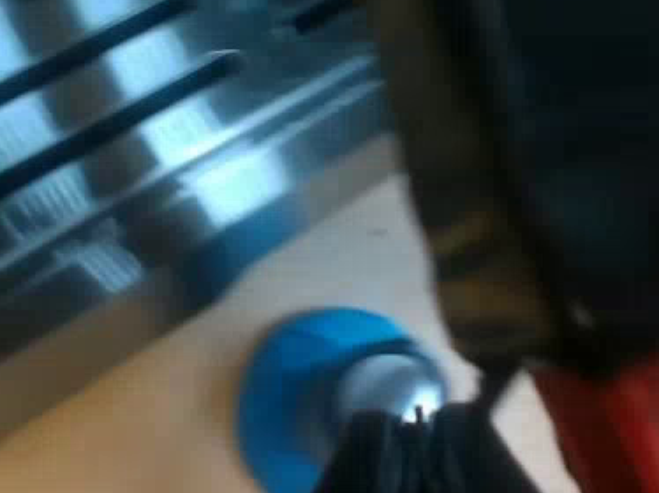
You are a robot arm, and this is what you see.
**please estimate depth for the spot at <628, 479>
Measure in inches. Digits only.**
2.9

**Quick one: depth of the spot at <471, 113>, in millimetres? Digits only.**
76

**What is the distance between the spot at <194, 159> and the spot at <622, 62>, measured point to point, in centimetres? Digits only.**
14.7

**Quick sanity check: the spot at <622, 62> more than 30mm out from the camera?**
Yes

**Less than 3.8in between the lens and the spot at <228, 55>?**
No

